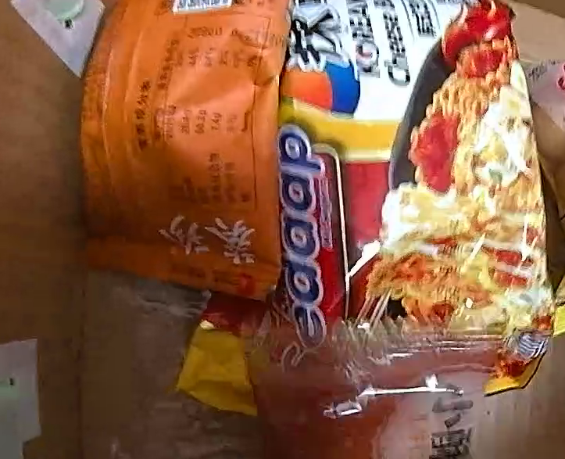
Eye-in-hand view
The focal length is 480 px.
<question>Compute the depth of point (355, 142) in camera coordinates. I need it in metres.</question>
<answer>0.121</answer>
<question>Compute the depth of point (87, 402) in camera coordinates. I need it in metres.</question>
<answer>0.150</answer>
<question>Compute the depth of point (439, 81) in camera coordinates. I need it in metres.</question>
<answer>0.125</answer>
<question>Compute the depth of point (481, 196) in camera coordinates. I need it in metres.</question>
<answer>0.123</answer>
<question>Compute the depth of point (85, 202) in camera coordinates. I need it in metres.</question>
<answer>0.145</answer>
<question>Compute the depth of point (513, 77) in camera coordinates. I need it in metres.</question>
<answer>0.131</answer>
